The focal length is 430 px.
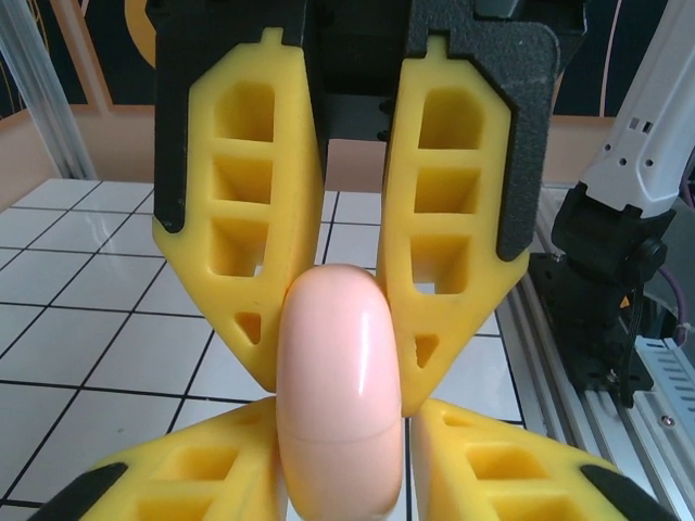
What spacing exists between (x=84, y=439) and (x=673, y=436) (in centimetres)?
49.1

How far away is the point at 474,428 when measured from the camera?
7.4 cm

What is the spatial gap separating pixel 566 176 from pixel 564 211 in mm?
355

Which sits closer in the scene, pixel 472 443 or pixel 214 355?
pixel 472 443

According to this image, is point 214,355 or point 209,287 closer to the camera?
point 209,287

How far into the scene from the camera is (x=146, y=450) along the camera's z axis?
0.067 meters

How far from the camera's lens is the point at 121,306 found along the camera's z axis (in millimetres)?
480

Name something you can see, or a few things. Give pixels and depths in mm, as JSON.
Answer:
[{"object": "case", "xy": [338, 369], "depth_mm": 65}]

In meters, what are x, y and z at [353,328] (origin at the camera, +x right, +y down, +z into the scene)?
(0.001, 0.010, 0.067)

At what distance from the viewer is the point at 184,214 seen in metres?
0.076

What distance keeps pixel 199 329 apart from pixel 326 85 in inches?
15.29

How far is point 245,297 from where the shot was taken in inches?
3.05

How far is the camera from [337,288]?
7.2 centimetres

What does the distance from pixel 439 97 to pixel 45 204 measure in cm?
75.7

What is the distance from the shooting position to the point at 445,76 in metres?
0.073

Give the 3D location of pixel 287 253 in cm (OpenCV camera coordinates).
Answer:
(-1.0, -0.2, 7.7)

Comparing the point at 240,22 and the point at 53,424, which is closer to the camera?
the point at 240,22

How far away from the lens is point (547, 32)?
71mm
